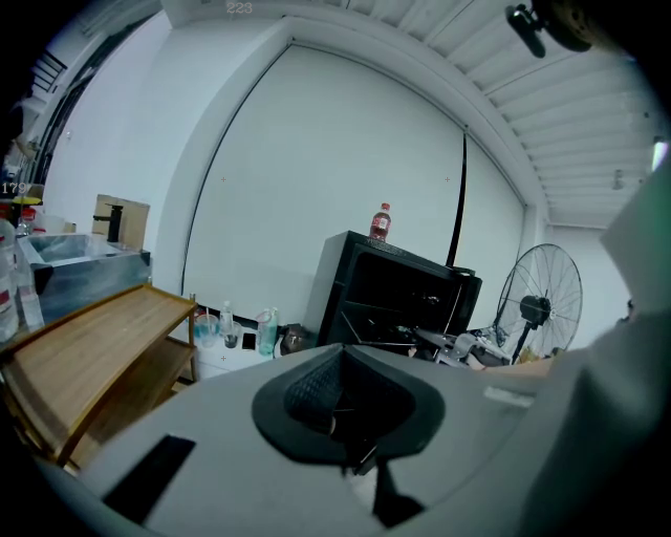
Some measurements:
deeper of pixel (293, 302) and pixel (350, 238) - pixel (293, 302)
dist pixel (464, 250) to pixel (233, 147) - 179.8 cm
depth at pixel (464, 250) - 111.7 cm
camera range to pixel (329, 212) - 84.0 cm
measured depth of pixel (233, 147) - 67.3 cm
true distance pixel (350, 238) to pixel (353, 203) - 62.8 cm
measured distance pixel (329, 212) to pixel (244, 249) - 49.9 cm
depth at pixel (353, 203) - 86.4 cm
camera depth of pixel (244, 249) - 76.7 cm
